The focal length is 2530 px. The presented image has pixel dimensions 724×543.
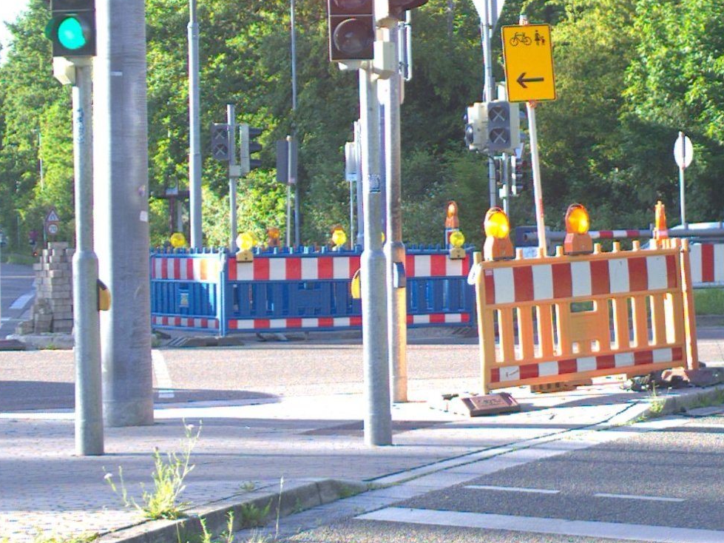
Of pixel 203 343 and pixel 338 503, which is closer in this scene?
pixel 338 503

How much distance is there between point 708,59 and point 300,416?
154 feet

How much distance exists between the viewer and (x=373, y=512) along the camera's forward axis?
40.7 ft

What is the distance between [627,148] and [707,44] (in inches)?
172

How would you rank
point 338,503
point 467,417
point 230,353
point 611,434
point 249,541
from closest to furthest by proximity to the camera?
point 249,541 → point 338,503 → point 611,434 → point 467,417 → point 230,353

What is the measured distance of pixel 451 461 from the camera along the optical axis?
1483cm

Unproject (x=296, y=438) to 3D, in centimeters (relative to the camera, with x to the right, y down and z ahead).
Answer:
(-43, 108, 1660)

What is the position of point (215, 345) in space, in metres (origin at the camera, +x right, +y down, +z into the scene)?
(-1.67, 0.83, 28.98)

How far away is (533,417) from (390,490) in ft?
15.7

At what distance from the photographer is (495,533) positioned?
11.6 m

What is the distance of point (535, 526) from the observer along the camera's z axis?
11.8 m

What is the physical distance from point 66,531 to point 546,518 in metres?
2.47

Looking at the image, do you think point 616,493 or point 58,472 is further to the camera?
point 58,472

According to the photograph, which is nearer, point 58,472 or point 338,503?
point 338,503

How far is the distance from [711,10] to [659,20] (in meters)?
5.23

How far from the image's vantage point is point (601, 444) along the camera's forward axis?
1584 cm

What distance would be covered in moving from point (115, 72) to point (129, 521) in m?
4.44

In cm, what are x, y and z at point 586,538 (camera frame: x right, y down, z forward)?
(102, 120, 1149)

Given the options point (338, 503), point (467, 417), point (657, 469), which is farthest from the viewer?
point (467, 417)

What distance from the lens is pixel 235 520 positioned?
11255mm

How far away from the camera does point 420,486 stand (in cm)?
1355

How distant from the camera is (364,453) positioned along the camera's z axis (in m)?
15.3

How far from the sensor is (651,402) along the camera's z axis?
59.3ft
